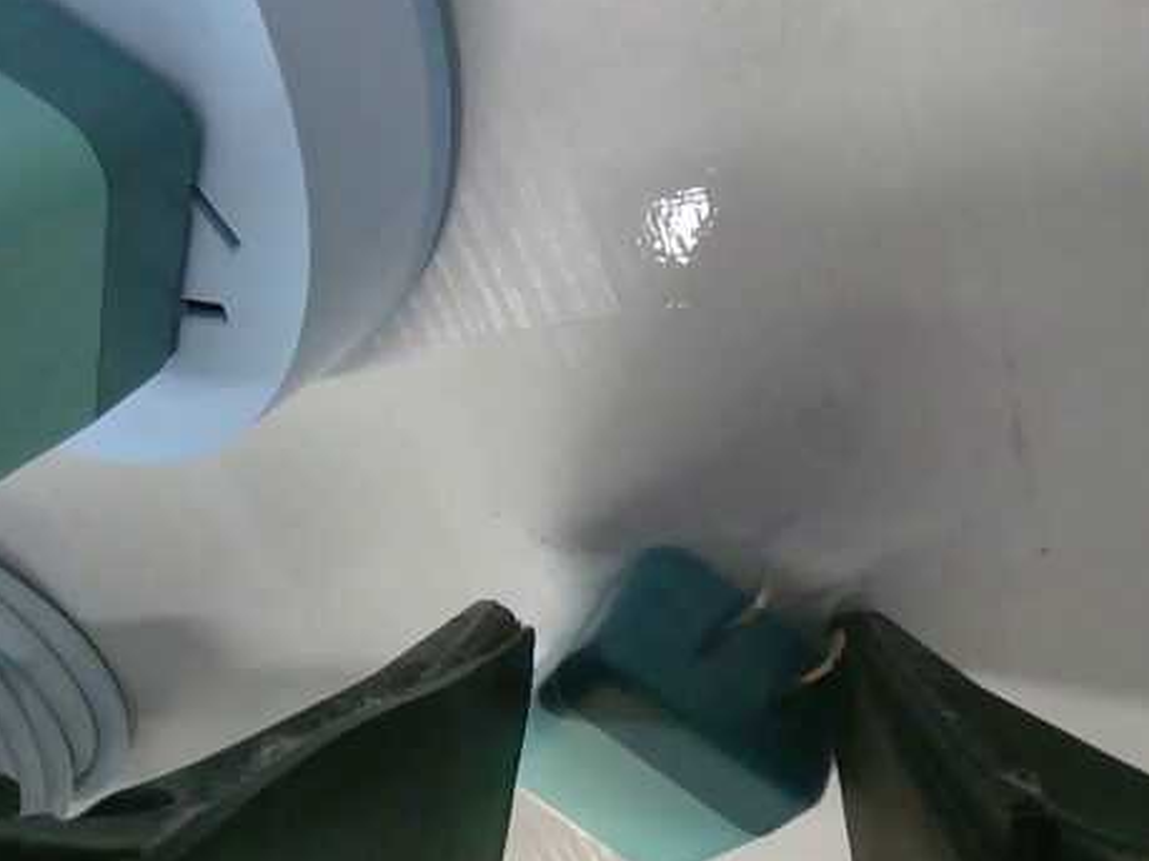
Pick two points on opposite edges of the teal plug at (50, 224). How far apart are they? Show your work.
Actual size ≈ 4.3 cm
Endpoints: (50, 3), (50, 449)
Size in pixels = 449 − 3 = 446 px
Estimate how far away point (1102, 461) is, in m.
0.117
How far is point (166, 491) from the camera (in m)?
0.186
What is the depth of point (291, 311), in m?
0.107
